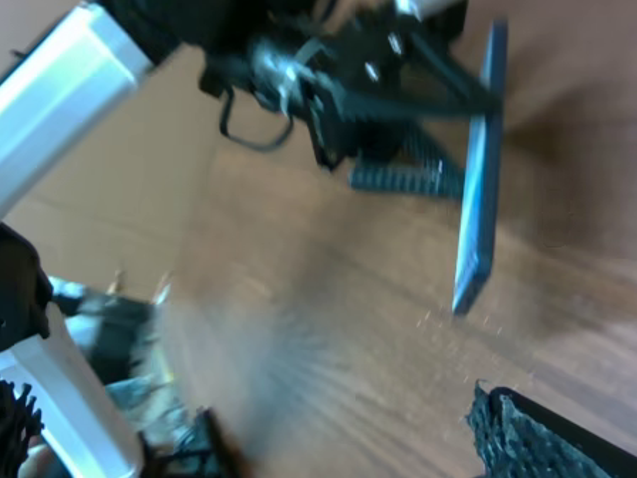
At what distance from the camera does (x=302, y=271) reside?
550mm

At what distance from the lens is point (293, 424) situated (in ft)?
1.570

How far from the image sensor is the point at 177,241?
102.2 cm

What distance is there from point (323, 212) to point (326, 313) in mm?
124

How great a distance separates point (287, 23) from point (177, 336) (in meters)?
0.679

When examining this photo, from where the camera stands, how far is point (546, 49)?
0.364 meters

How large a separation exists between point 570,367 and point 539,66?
0.220 metres

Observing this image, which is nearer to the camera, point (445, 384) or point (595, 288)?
point (595, 288)

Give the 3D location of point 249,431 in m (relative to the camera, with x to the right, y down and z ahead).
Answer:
(-0.084, 0.231, 0.544)

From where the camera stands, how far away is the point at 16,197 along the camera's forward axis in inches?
11.22

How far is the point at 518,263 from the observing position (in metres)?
0.331

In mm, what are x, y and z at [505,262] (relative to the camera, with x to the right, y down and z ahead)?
(128, 16, 340)

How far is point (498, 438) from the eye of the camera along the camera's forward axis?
9.4 cm

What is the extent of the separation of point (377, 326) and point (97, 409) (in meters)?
0.261

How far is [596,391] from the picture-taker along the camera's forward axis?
272 mm

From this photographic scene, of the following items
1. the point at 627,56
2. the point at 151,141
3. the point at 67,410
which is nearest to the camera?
the point at 627,56

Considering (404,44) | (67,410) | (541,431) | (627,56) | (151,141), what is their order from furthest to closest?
(151,141) > (67,410) > (627,56) > (404,44) > (541,431)

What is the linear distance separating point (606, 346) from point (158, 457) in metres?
0.436

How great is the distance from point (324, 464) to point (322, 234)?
0.241m

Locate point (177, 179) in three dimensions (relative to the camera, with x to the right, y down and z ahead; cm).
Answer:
(-31.1, -12.9, 98.1)

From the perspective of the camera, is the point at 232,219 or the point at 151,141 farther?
the point at 151,141

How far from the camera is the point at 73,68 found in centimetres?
26.6

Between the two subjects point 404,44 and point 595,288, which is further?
point 595,288
